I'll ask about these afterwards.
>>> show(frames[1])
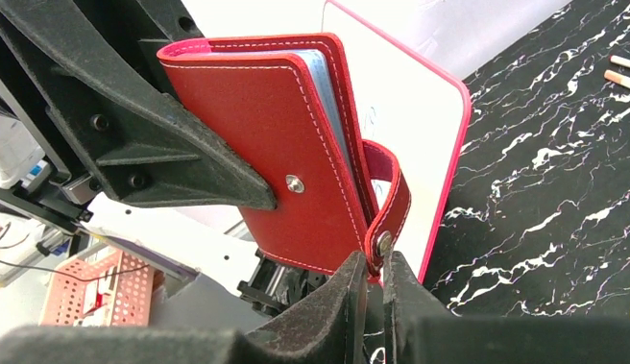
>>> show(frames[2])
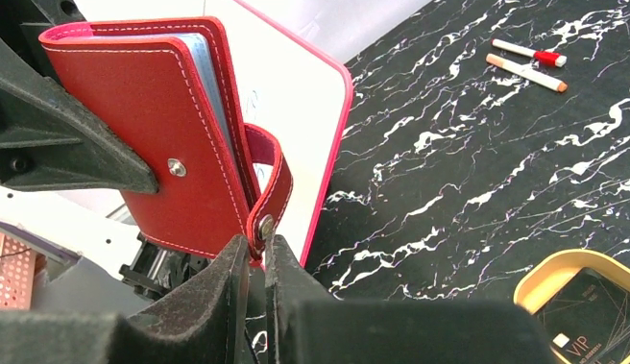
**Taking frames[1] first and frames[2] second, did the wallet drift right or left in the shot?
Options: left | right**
left

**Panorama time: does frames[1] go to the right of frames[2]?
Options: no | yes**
no

